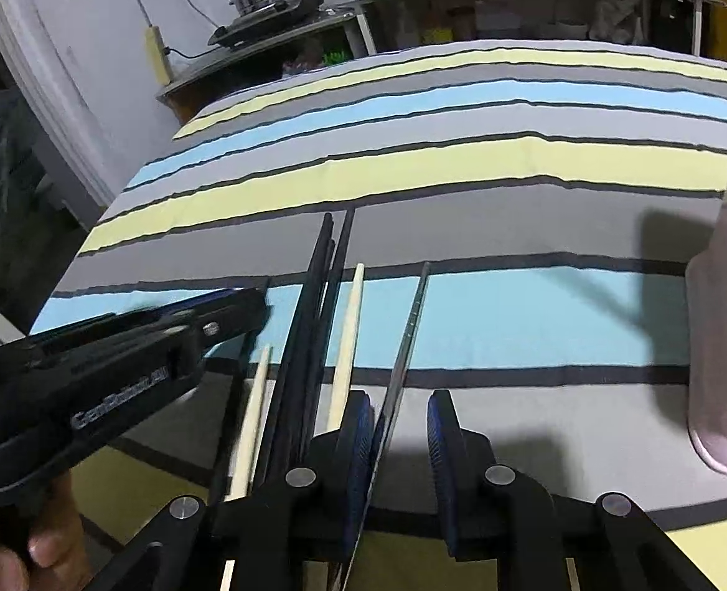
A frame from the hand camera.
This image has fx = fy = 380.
pixel (x=163, y=430) z distance from camera = 157 millimetres
farther of pixel (x=273, y=273) and pixel (x=632, y=266) = Pixel (x=273, y=273)
pixel (x=526, y=478) z distance from camera = 71 millimetres
distance camera to pixel (x=539, y=446) = 104 millimetres
pixel (x=119, y=472) distance from viewpoint = 148 millimetres
pixel (x=455, y=538) distance to camera = 63 millimetres
pixel (x=526, y=478) / pixel (x=632, y=266) distance = 110 millimetres
